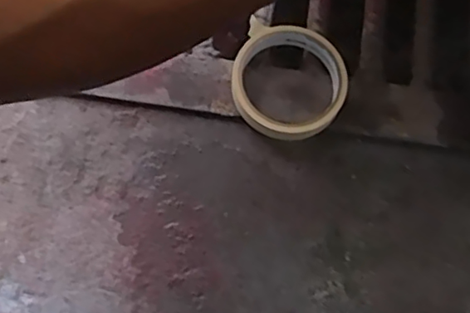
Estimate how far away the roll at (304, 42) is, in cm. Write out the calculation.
Edge pixels: (289, 25), (289, 141)
Physical size ≈ 9.3 cm
Apparent size = 141 − 25 = 116 px
Focal length ≈ 570 px
Depth = focal length × physical size / apparent size = 570 × 9.3 / 116 = 45.7 cm
